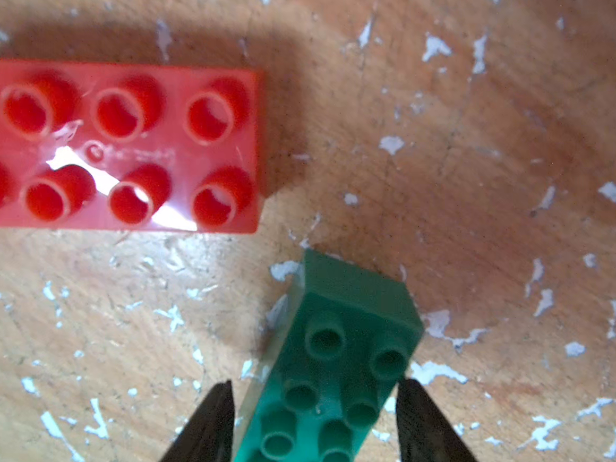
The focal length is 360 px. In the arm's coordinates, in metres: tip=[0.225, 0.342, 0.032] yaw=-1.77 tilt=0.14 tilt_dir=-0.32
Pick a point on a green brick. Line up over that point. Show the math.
Green brick: pixel (349, 330)
Where the gripper would land: (317, 400)
Offset right in the image ≈ 0.007 m
Offset up in the image ≈ 0.024 m
Image right, in the arm's axes = (cos(yaw), sin(yaw)) = (cos(-1.77), sin(-1.77)) = (-0.198, -0.980)
Image up, in the arm's axes = (-sin(yaw), cos(yaw)) = (0.980, -0.198)
Move = offset right * image right + offset up * image up = 0.007 * (-0.198, -0.980) + 0.024 * (0.980, -0.198) = (0.022, -0.012) m
New position = tip + move = (0.225, 0.342) + (0.022, -0.012) = (0.247, 0.330) m
Distance to move = sqrt(0.022^2 + (-0.012)^2) = 0.025 m
Lined up before moving (within 0.02 m)? 0.025 >= 0.02, so no
